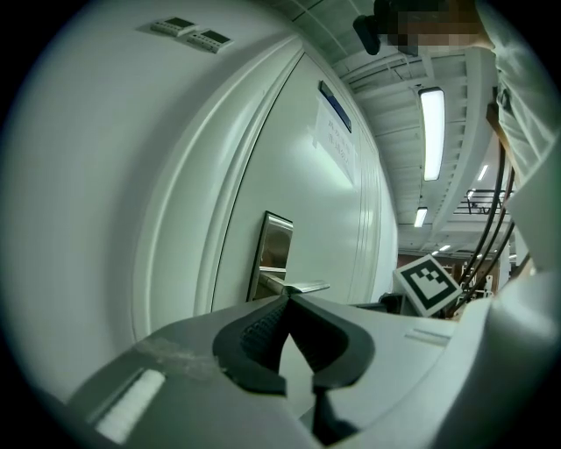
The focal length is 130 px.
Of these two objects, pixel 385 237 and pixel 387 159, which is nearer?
pixel 385 237

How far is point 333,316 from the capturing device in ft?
0.203

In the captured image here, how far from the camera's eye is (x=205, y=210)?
163mm

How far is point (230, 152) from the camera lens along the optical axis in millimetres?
184

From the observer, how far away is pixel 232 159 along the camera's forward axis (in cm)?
18.9

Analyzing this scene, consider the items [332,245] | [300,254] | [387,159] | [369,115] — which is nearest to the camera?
[300,254]

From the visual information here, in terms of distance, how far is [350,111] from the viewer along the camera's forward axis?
0.608 meters

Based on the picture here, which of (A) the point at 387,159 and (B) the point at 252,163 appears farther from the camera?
(A) the point at 387,159

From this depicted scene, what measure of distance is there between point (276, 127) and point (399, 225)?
167.37 inches

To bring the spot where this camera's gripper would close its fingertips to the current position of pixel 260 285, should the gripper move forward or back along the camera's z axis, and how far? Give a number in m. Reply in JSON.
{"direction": "forward", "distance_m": 0.111}

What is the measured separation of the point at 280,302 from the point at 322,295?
35.5 centimetres

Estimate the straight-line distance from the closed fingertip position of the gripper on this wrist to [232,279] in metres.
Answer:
0.130

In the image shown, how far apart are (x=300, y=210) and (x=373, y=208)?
0.719 metres

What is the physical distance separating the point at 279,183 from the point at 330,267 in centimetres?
30.2

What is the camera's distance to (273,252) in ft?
0.801

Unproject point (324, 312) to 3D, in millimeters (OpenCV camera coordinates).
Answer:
(24, 50, 67)

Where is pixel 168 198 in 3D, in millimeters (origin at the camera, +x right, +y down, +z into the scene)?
(-133, -32, 124)

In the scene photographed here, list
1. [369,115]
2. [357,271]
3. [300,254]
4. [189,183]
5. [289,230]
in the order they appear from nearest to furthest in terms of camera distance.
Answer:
1. [189,183]
2. [289,230]
3. [300,254]
4. [357,271]
5. [369,115]

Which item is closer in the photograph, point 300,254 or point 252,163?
point 252,163

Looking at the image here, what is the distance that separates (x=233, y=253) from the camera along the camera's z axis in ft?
0.661

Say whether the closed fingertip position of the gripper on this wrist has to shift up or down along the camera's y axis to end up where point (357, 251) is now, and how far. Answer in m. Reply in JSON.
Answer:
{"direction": "down", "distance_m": 0.062}

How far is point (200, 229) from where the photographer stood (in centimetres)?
15.9

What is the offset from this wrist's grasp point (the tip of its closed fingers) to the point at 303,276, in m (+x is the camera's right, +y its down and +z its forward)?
(0.044, 0.073, 0.207)

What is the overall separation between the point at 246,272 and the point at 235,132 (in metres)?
0.235

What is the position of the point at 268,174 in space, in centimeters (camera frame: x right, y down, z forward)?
(-2.8, -9.9, 24.5)

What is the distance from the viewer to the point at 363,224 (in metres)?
0.610

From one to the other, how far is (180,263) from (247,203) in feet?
0.442
